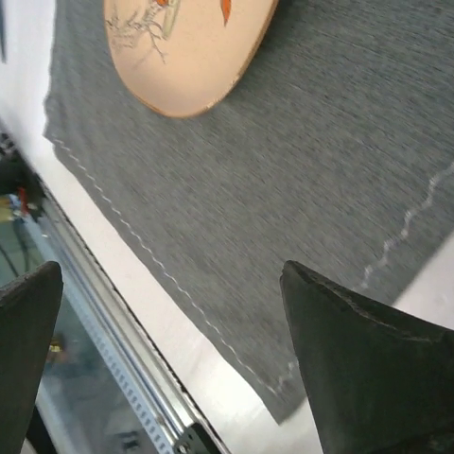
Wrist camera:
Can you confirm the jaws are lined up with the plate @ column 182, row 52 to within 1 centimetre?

No.

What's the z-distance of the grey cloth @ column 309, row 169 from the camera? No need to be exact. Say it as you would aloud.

Twenty-five centimetres.

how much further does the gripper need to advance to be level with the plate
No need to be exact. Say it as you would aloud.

Twenty-two centimetres.

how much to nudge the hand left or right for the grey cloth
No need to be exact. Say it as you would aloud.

Right by nine centimetres.

